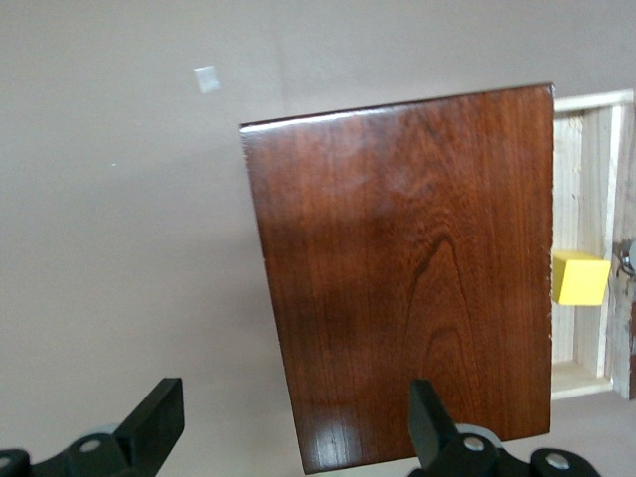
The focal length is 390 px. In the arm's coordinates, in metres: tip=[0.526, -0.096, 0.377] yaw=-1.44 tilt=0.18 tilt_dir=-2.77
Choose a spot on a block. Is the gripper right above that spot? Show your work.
Block: at (579, 273)
Spot straight below the gripper: (299, 262)
Offset right in the picture ≈ 0.290 m
Offset up in the picture ≈ -0.038 m
Picture right, in the arm's axes = (cos(yaw), sin(yaw)) = (cos(-1.44), sin(-1.44)) = (0.130, -0.991)
Picture up, in the arm's axes = (-sin(yaw), cos(yaw)) = (0.991, 0.130)
Move = offset right × picture right + offset up × picture up = 0.290 × (0.130, -0.991) + (-0.038) × (0.991, 0.130) = (0.000, -0.292) m
Goal = tip + move = (0.526, -0.096) + (0.000, -0.292) = (0.526, -0.388) m
Length of the move = √(0.000² + (-0.292)²) = 0.292 m
Lined up (within 0.02 m)? 0.292 ≥ 0.02, so no
